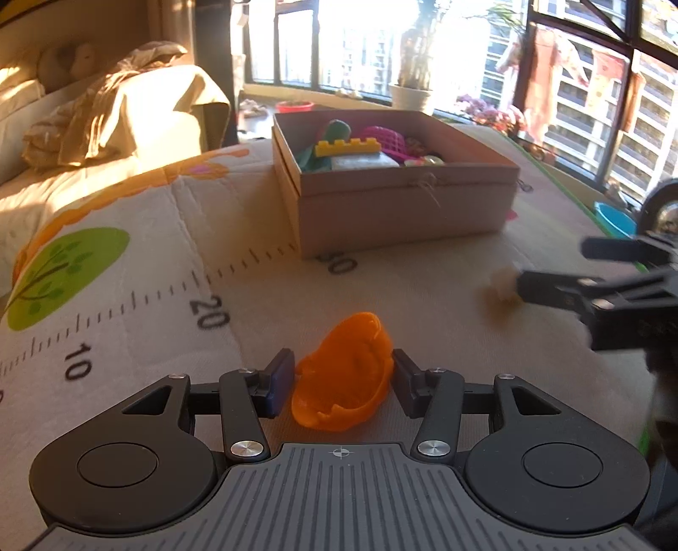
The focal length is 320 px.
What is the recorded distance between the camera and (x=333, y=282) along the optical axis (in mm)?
223

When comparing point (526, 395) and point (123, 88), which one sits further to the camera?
point (123, 88)

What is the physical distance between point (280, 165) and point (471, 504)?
0.997 ft

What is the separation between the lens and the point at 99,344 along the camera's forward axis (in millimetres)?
166

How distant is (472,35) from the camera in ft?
5.020

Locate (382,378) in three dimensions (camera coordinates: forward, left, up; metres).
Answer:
(0.129, -0.018, -0.042)

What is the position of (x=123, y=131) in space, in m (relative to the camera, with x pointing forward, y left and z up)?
(0.639, 0.583, 0.400)

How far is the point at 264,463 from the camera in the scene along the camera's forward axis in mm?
55

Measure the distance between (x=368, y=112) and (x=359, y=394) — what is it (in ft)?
1.127

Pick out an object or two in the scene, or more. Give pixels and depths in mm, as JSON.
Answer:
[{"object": "orange plastic shell", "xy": [343, 377], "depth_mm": 135}]

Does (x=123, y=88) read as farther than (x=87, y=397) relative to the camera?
Yes

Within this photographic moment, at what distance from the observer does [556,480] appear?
0.041m

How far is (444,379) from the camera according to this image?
3.69 inches

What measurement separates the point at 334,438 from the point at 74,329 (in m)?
0.201

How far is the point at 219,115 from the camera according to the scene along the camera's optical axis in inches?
31.80

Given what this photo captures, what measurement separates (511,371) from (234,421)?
163 millimetres

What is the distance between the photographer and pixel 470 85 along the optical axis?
1.780m

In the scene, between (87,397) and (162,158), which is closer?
(87,397)
